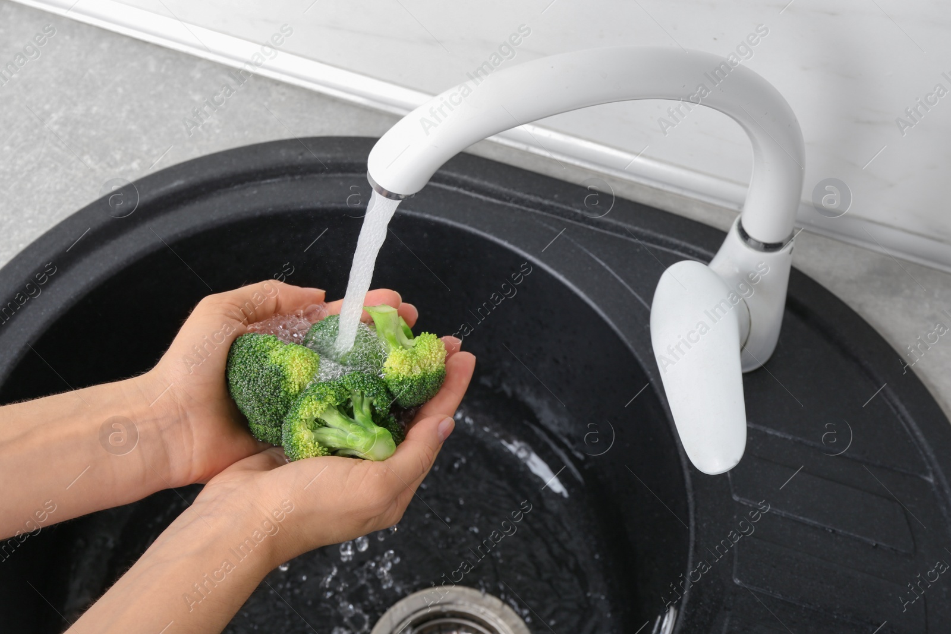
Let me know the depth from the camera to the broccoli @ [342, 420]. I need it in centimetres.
59.1
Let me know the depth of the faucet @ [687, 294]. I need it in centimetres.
52.3
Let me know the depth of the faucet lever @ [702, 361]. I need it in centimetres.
49.7
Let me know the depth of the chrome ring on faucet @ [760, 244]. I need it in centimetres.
54.5
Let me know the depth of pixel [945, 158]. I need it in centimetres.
60.1
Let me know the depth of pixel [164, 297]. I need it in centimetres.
69.8
